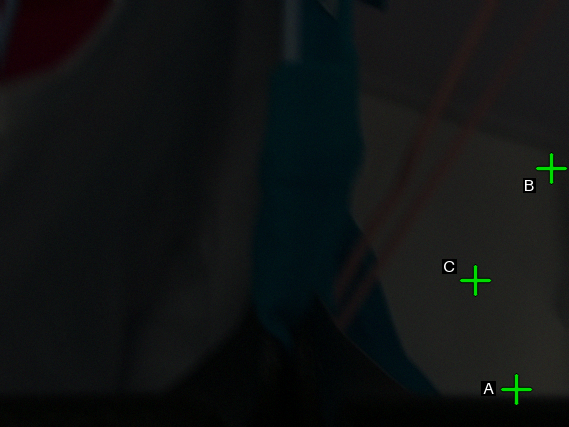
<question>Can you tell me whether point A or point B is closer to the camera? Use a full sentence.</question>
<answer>Of point A and point B, the camera is closer to point A.</answer>
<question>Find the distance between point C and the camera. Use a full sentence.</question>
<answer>Seen from the camera, point C lies at a depth of 52.6 cm.</answer>
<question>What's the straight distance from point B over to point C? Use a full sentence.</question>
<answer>The Euclidean distance from point B to point C measures 18.4 cm.</answer>
